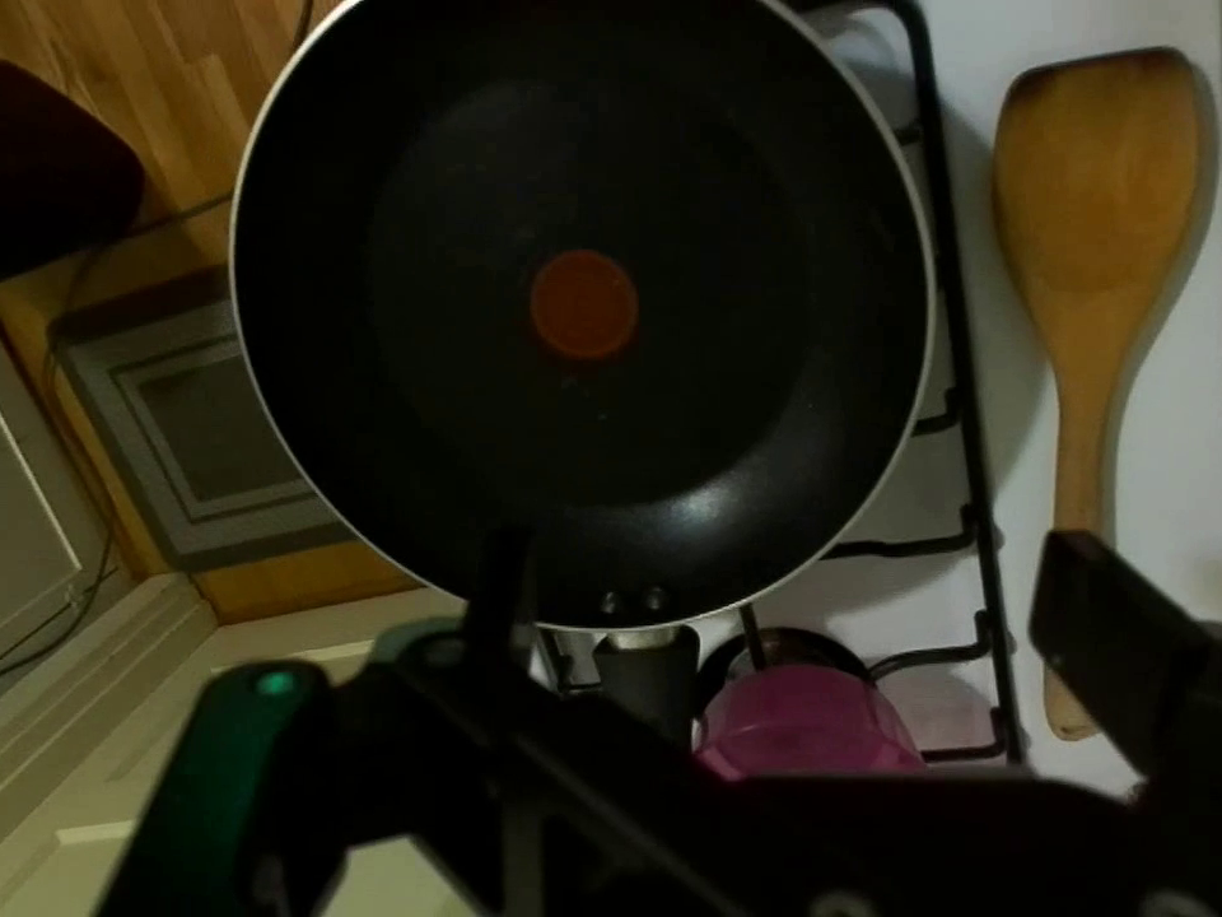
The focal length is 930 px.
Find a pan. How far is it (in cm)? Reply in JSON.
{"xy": [583, 259], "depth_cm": 37.5}
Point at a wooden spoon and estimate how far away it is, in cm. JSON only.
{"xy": [1099, 119], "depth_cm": 34.5}
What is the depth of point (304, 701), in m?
0.104
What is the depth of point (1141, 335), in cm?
37.6
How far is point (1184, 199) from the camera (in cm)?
34.6
